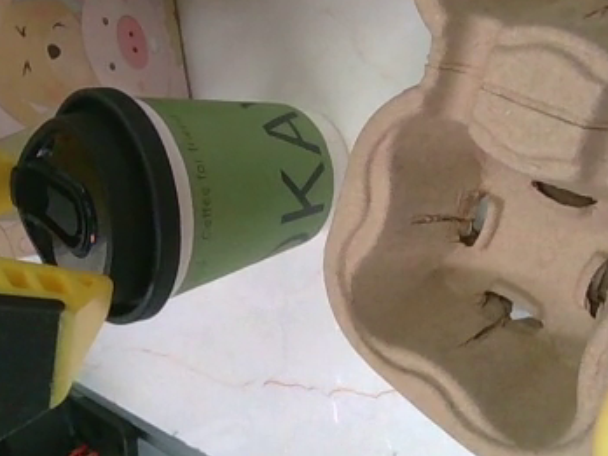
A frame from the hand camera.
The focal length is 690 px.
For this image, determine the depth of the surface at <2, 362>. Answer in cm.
17.5 centimeters
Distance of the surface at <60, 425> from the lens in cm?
53.7 centimeters
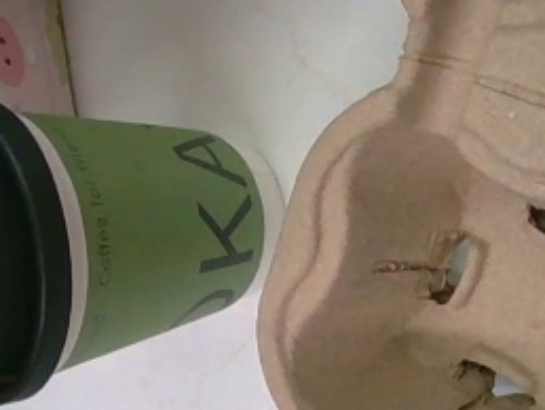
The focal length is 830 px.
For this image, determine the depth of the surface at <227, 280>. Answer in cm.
26.9 centimeters
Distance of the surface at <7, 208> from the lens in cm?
20.0 centimeters
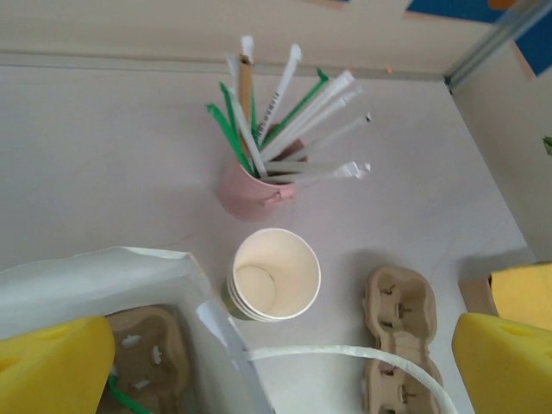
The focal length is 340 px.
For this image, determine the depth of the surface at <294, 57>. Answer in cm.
38.0 centimeters
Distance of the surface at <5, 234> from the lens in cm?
38.5 centimeters
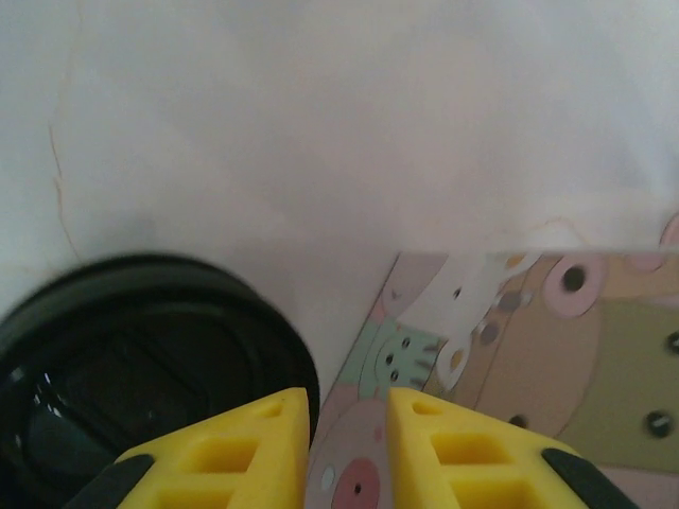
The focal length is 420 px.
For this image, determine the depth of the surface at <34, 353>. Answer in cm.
8.3 centimeters
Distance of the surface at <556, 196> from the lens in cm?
24.7 centimeters
